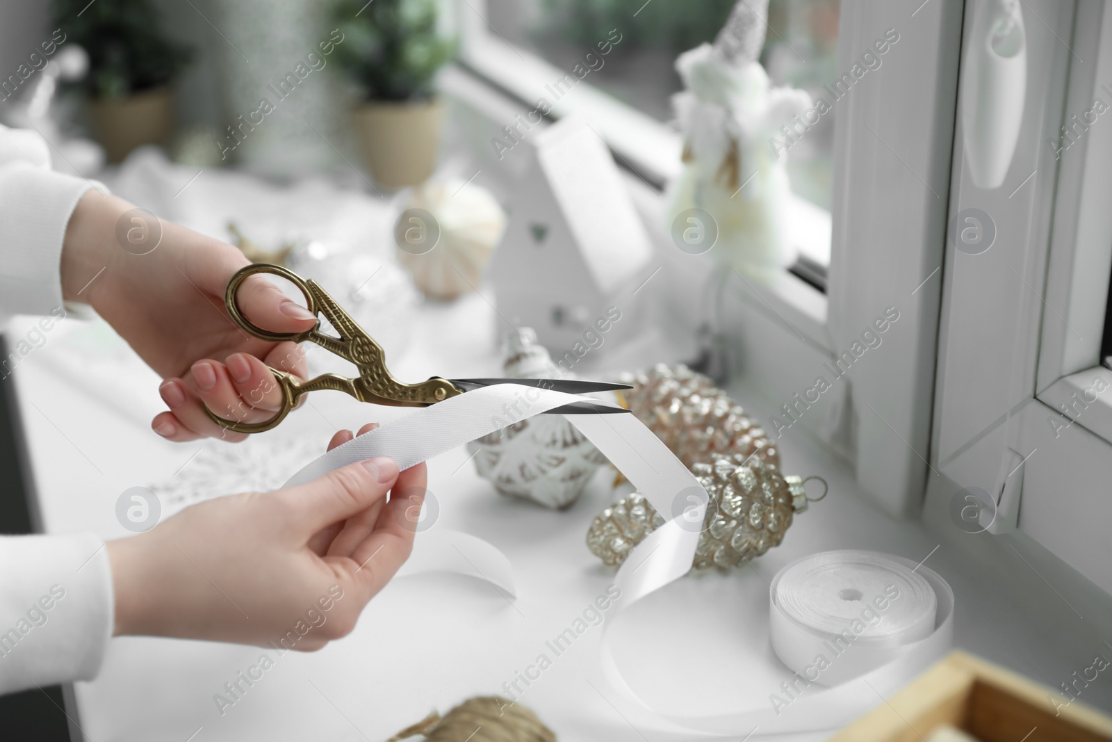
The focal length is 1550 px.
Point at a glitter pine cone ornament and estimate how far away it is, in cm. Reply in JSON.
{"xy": [725, 521], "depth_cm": 49.2}
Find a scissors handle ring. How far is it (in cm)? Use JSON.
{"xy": [272, 422], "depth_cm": 47.8}
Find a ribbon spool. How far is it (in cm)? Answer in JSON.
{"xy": [848, 613], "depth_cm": 46.5}
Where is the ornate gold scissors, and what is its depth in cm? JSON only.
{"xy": [372, 363], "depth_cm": 47.1}
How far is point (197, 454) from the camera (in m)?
0.59
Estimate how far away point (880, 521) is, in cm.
53.3
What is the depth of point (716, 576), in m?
0.51
